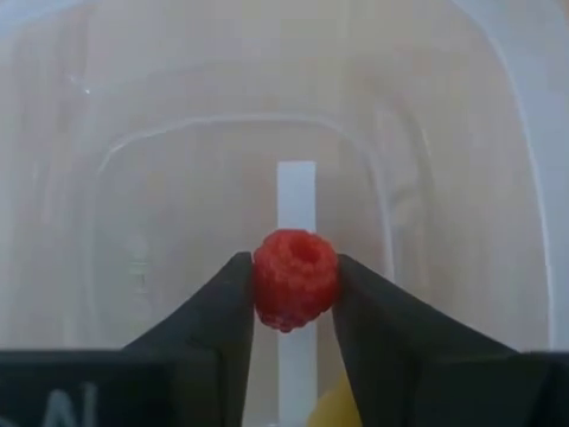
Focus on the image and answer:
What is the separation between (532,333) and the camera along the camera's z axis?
119 millimetres

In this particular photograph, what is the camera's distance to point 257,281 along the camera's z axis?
0.096m

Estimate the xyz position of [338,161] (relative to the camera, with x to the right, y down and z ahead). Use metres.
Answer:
(0.017, -0.017, 0.126)

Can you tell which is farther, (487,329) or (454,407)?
(487,329)

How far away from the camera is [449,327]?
0.067 metres

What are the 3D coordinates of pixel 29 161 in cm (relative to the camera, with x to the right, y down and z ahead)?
(-9.7, -2.0, 14.0)

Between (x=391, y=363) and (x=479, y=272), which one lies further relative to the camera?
(x=479, y=272)

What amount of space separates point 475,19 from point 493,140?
0.037m

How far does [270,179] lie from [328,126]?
0.025 metres

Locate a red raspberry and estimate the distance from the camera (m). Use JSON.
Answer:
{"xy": [295, 279], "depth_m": 0.093}

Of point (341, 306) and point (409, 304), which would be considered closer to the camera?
point (409, 304)

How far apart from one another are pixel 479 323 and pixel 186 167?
0.106m

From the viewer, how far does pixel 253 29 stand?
0.129 m

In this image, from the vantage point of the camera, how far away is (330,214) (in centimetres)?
12.6

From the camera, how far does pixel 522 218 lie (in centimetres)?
11.9

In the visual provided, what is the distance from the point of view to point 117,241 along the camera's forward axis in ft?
0.443

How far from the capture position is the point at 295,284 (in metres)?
0.093

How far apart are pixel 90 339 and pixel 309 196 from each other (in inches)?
3.72
